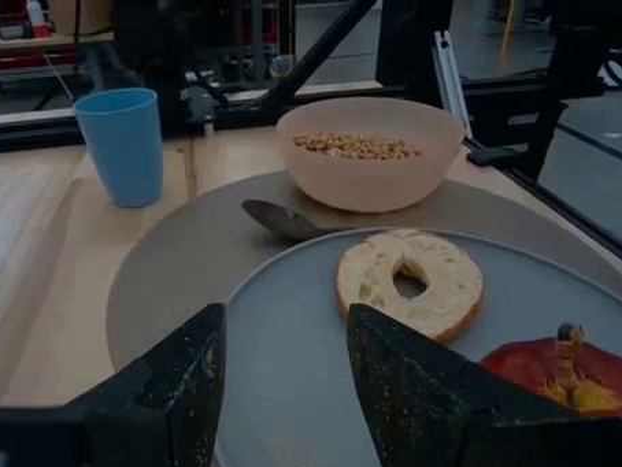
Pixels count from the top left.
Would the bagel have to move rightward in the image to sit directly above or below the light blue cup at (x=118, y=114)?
no
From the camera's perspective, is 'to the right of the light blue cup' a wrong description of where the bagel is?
no
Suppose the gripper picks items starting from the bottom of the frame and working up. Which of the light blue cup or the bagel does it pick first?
the bagel
